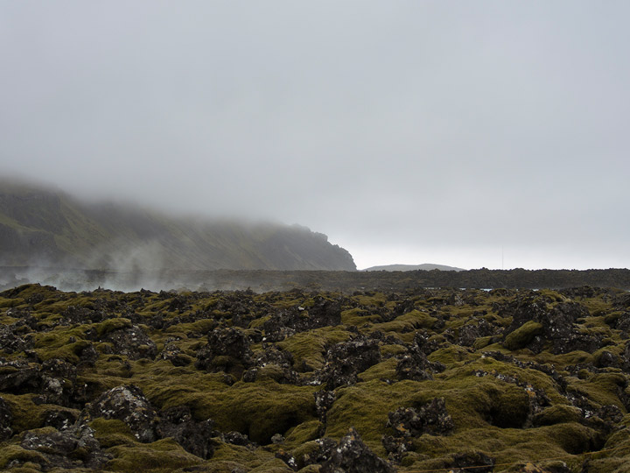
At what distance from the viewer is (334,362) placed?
17.9 meters

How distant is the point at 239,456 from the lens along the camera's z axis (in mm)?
11281

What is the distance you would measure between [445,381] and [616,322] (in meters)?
26.3

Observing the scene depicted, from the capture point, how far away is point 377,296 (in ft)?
227

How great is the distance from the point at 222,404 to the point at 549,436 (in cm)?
1083

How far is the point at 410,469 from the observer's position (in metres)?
9.13

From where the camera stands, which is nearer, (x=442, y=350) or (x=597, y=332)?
(x=442, y=350)

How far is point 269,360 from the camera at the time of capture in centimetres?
2011

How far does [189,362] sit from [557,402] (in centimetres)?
1705

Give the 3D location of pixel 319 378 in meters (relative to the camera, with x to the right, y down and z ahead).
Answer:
(0.21, 6.10, 17.45)

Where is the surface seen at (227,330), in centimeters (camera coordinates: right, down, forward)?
(-429, 459, 1986)

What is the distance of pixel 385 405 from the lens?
43.2 ft

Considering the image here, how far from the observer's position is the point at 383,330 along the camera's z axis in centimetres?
3158

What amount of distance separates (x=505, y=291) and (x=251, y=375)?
63.1 metres

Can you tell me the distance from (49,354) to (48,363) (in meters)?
4.94

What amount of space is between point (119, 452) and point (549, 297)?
32.6 m

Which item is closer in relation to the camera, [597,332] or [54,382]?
[54,382]

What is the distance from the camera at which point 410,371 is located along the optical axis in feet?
49.8

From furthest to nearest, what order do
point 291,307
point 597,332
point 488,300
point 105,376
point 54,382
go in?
point 488,300 > point 291,307 > point 597,332 > point 105,376 > point 54,382

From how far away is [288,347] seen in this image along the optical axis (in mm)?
24062

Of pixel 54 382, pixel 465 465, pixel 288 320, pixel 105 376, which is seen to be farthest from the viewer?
pixel 288 320

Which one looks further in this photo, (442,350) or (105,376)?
(442,350)

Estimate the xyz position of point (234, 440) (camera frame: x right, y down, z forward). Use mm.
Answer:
(-2593, 6518, 13039)
